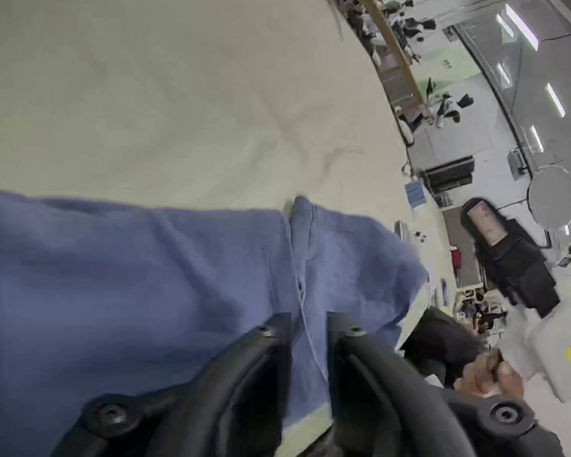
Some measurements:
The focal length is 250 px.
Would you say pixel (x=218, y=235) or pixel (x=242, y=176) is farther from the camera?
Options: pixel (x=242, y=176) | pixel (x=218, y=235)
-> pixel (x=242, y=176)
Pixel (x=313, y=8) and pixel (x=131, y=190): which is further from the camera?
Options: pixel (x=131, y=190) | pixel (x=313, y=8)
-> pixel (x=313, y=8)
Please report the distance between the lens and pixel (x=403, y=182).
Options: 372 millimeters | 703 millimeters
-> 703 millimeters
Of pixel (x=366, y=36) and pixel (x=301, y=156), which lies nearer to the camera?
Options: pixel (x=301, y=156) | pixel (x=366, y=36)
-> pixel (x=301, y=156)
